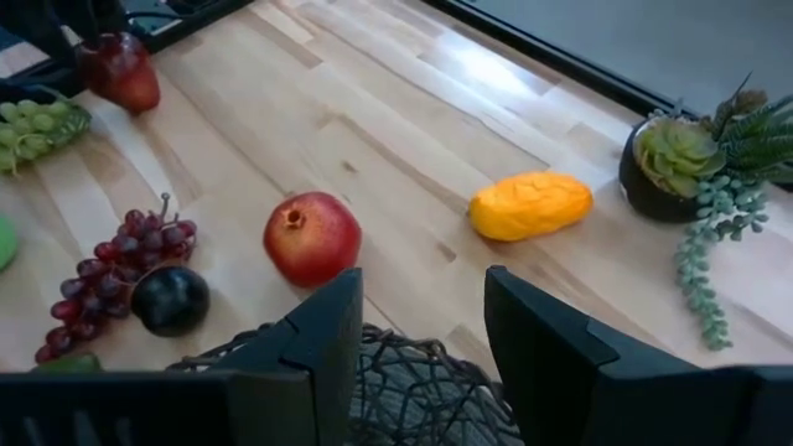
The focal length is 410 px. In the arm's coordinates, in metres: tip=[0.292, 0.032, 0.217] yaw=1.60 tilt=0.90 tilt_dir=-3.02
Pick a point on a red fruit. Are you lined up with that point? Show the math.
Red fruit: pixel (312, 229)
Where the gripper would land if lowered vertically: (443, 402)
Offset right in the image ~ -0.093 m
Offset up in the image ~ 0.114 m
Image right, in the arm's axes = (cos(yaw), sin(yaw)) = (cos(1.60), sin(1.60)) = (-0.029, 1.000)
Image up, in the arm's axes = (-sin(yaw), cos(yaw)) = (-1.000, -0.029)
Move = offset right * image right + offset up * image up = -0.093 * (-0.029, 1.000) + 0.114 * (-1.000, -0.029) = (-0.111, -0.096) m
Goal = tip + move = (0.292, 0.032) + (-0.111, -0.096) = (0.181, -0.064) m
Length of the move = sqrt((-0.111)**2 + (-0.096)**2) = 0.147 m
Lined up (within 0.02 m)? 0.147 >= 0.02, so no
